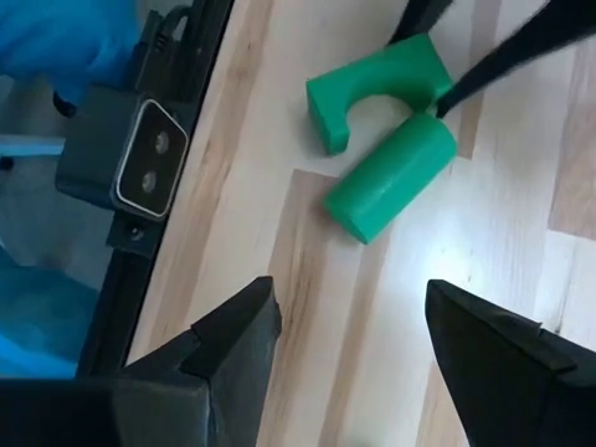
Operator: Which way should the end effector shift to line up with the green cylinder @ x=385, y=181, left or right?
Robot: Right
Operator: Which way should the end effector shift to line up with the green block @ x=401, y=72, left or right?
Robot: Right
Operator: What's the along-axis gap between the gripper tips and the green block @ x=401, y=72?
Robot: Approximately 10.5 cm
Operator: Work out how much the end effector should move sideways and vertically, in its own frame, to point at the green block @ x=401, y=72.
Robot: Right by 3.0 cm and up by 5.7 cm
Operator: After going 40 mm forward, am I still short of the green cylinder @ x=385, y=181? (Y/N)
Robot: Y
